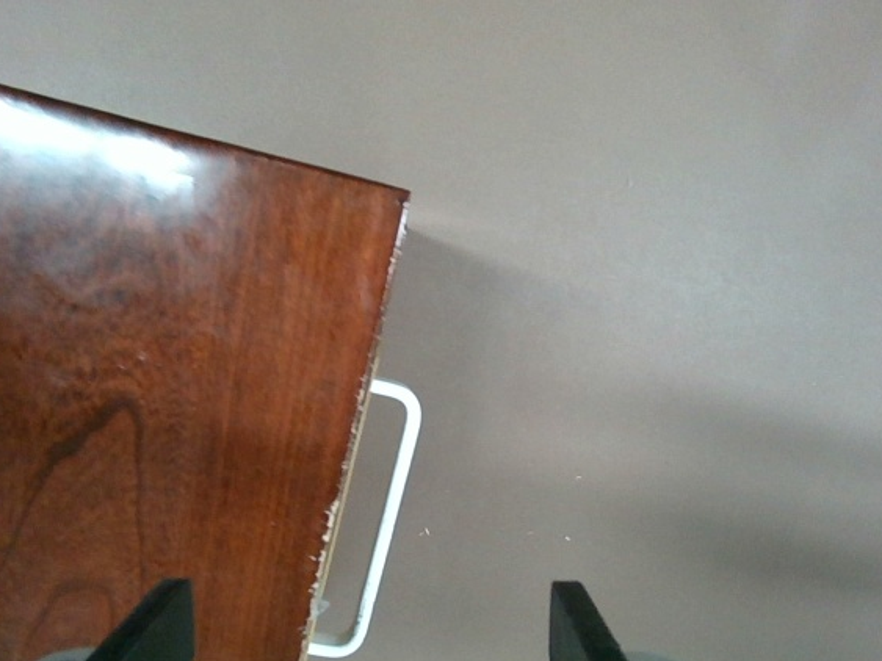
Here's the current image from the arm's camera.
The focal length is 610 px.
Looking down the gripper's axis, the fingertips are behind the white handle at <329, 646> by 17 centimetres.
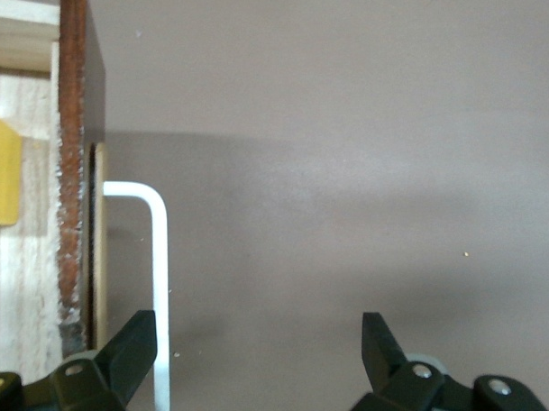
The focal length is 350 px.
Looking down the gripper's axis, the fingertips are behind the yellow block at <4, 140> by 3 centimetres.
